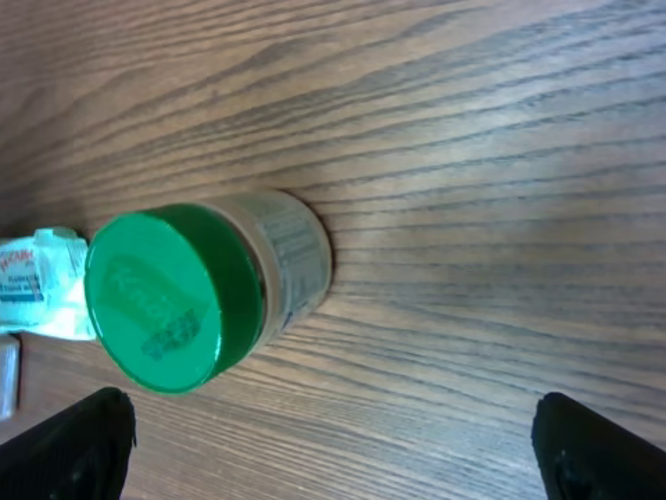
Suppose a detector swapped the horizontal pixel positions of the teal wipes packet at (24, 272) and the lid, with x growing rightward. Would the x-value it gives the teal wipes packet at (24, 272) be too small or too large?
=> too large
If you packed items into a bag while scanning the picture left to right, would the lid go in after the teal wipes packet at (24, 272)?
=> yes
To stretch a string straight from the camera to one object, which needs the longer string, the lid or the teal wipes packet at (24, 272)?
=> the teal wipes packet
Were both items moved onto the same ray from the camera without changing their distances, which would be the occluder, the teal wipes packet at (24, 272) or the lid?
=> the lid
